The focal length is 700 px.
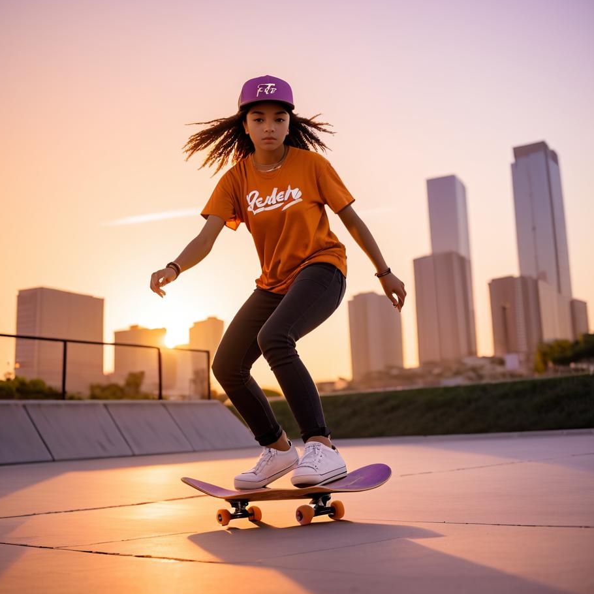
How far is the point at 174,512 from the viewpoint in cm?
374

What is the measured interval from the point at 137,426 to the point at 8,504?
8.64 metres

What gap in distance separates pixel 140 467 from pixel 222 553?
6592 mm

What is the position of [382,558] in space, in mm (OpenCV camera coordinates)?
(256, 780, 2067)

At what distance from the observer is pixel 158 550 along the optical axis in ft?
7.94

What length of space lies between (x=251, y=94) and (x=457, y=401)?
19.5 metres

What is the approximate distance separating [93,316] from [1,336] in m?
13.8

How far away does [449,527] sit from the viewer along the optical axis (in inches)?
104

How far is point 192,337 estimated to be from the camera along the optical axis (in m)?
16.5

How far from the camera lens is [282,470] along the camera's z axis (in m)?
3.62

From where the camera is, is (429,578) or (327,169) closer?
(429,578)

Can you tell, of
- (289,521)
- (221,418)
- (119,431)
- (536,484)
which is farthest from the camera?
(221,418)

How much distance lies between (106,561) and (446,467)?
4778mm

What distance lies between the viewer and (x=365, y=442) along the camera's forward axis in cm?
1522

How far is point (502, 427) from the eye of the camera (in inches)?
772

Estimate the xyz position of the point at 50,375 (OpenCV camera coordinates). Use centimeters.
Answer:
(-448, 143, 1255)

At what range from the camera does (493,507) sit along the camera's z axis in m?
3.23

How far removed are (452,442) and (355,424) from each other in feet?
32.6

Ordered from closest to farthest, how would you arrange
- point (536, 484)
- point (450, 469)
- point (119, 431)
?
point (536, 484) < point (450, 469) < point (119, 431)

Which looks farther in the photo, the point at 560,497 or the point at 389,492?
the point at 389,492

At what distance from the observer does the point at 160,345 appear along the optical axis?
50.3 ft

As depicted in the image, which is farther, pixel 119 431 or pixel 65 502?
pixel 119 431

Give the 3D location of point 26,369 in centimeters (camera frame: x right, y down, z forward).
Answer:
(-474, 127, 1210)
